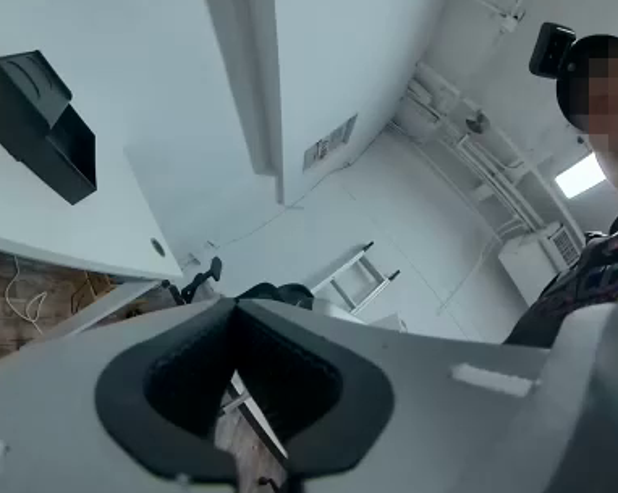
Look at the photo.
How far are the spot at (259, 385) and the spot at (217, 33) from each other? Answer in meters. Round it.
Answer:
0.95 m.
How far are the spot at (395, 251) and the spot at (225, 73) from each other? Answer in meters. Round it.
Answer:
2.21 m.
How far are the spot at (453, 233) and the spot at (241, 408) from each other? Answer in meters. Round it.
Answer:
2.60 m.
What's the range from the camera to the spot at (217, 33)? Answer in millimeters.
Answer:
584 mm.
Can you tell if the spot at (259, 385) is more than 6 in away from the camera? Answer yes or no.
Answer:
No.
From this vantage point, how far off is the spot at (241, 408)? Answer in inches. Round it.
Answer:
78 in.
